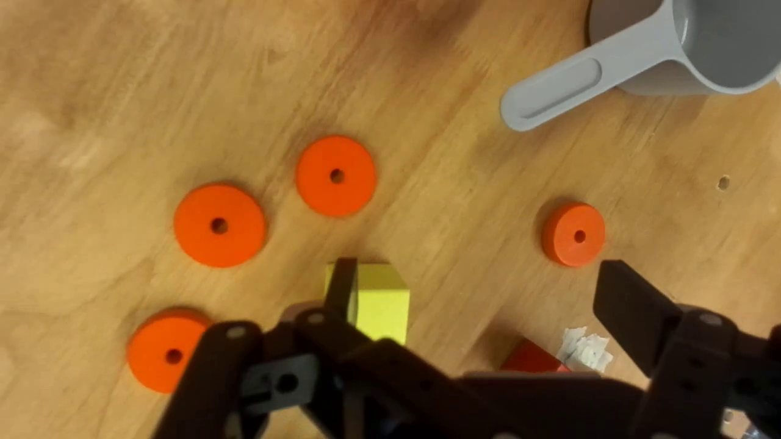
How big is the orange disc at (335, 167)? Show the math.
Real size: about 3.6 cm
Opposite edges: (335, 136), (335, 216)
Size in pixels = 216 - 136 = 80 px
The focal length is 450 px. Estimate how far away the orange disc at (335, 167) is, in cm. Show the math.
Distance = focal length * real size / size in pixels = 450 * 3.6 / 80 = 20.2 cm
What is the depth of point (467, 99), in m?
0.228
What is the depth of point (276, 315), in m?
0.215
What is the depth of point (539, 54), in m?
0.237
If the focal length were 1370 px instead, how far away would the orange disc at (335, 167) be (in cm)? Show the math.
Distance = focal length * real size / size in pixels = 1370 * 3.6 / 80 = 61.6 cm
